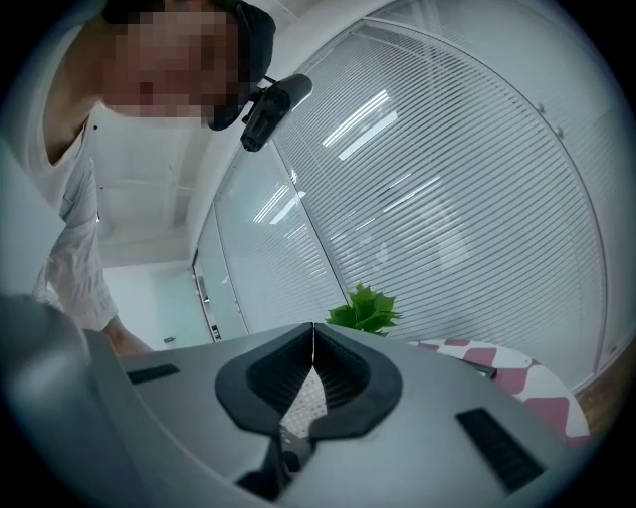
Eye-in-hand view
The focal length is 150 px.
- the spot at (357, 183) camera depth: 575 mm
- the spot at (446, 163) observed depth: 369 mm
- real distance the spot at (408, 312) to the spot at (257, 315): 1049 mm
